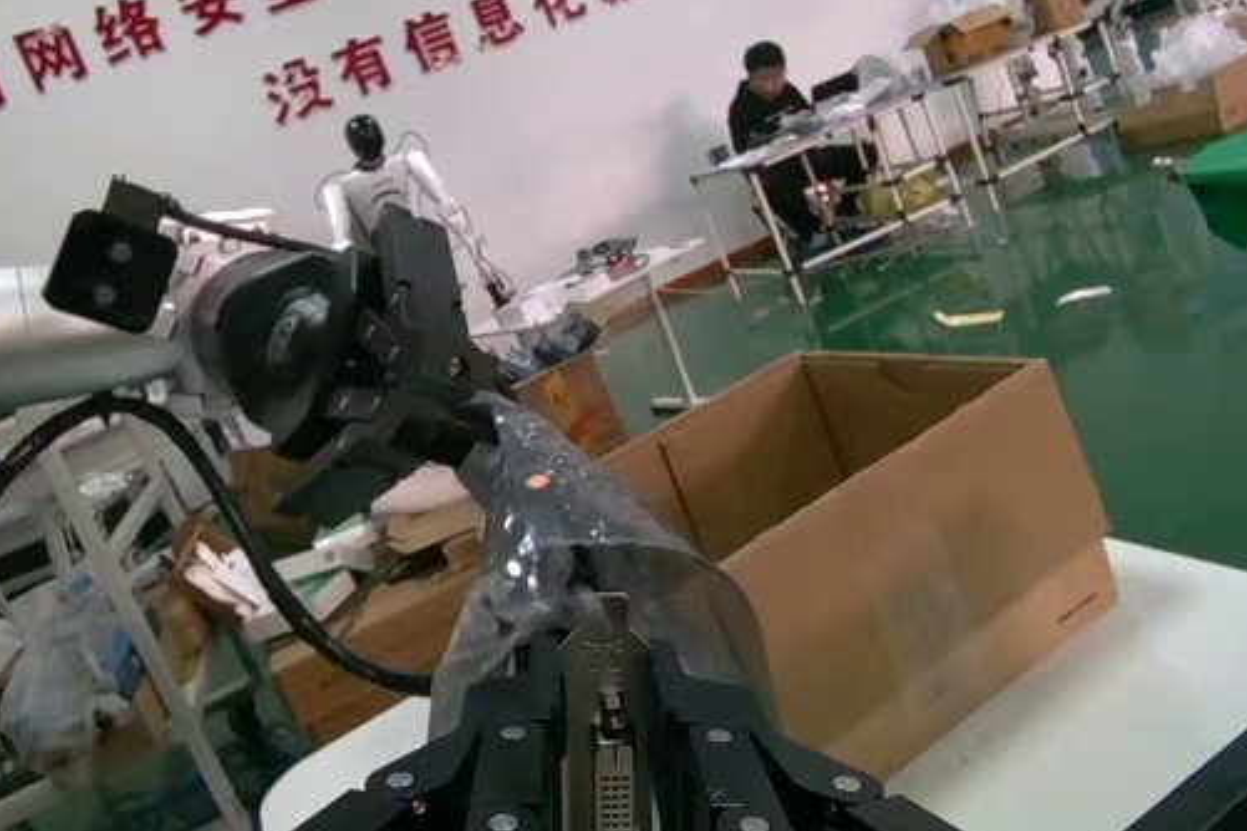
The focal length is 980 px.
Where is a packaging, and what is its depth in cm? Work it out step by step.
Pixel: (974, 38)
Edge pixels: (924, 56), (1013, 23)
Span in the image = √((1013 − 924)² + (56 − 23)²) = 95 px
Real span ≈ 41.0 cm
Distance = focal length × real span / span in the image = 980 × 41.0 / 95 = 422.9 cm
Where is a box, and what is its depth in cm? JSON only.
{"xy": [1213, 108], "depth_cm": 404.2}
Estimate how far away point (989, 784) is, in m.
0.51
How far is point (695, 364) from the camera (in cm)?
408.6
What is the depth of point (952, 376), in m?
0.65
